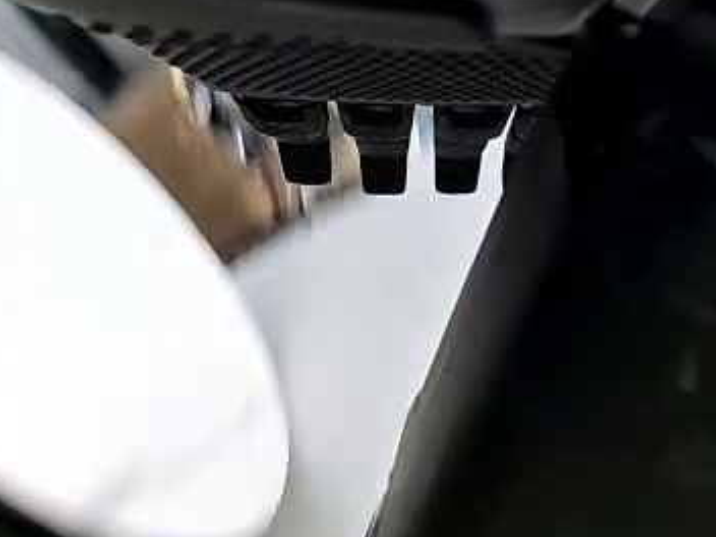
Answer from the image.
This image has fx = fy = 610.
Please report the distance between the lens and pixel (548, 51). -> approx. 6.4 centimeters
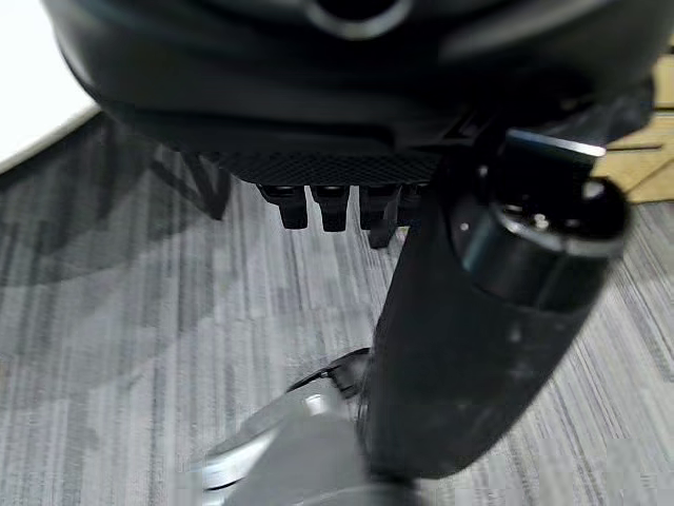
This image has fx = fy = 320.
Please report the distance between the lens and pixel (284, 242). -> approx. 72.1 centimeters
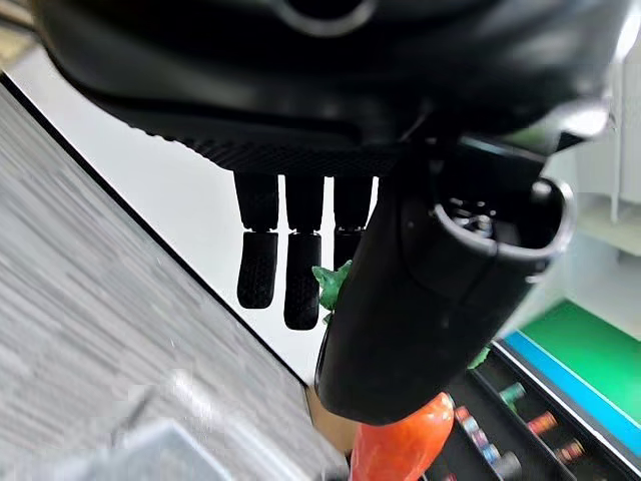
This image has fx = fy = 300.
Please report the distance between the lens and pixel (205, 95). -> approx. 4.8 centimeters
